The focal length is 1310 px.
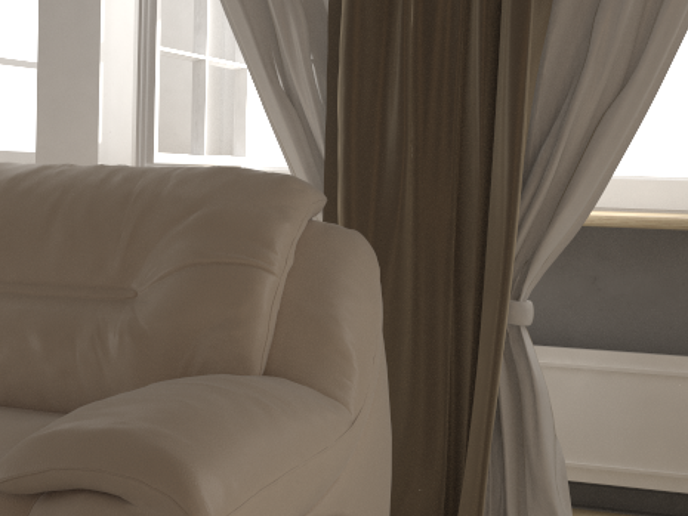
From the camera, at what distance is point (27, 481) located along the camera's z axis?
5.76 ft

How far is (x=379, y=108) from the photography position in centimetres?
288

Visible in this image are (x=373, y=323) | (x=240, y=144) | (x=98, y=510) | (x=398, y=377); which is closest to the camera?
(x=98, y=510)

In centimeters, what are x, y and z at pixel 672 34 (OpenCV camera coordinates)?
(69, -47, 279)

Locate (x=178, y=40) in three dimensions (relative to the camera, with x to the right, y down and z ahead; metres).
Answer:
(-0.50, -0.66, 3.92)

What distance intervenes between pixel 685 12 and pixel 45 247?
4.64ft

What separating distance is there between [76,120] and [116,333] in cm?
151

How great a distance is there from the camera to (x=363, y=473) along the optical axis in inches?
93.2

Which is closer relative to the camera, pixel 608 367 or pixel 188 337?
pixel 188 337

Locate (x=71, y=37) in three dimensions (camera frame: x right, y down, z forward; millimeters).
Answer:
(-762, -617, 3622)

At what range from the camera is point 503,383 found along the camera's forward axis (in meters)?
2.92

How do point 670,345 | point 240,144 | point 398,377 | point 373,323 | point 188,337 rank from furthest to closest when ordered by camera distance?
1. point 240,144
2. point 670,345
3. point 398,377
4. point 373,323
5. point 188,337

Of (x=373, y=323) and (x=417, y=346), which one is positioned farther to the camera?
(x=417, y=346)

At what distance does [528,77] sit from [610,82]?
20cm

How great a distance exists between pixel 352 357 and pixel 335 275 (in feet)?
0.54

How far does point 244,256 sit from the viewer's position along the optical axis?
2.29m

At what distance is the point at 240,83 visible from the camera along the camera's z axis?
12.9 ft

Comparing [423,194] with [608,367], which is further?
[608,367]

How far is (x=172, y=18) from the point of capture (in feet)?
12.9

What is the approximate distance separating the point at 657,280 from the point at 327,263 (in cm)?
140

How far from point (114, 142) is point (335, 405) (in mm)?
1702

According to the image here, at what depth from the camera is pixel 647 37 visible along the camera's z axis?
2843mm

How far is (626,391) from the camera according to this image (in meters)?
3.46
